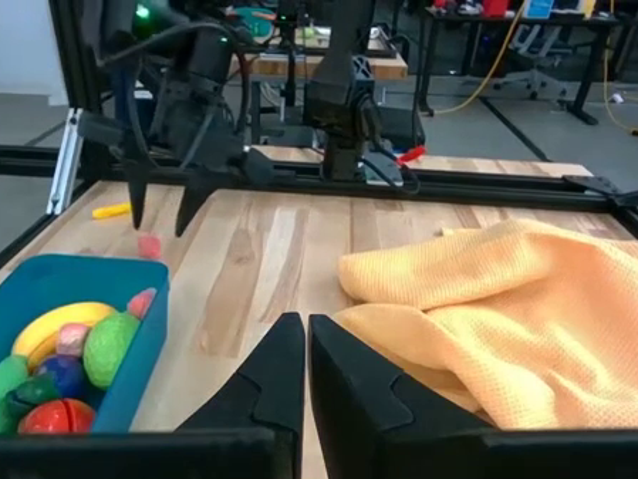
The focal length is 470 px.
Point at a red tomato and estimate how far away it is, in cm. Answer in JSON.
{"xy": [56, 418], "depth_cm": 26.8}
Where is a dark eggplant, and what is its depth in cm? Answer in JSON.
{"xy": [64, 377], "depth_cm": 32.0}
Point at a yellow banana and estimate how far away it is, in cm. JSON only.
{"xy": [64, 326], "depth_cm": 35.6}
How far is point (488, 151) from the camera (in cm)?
312.9
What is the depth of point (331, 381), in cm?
8.1
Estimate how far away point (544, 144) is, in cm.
327.4
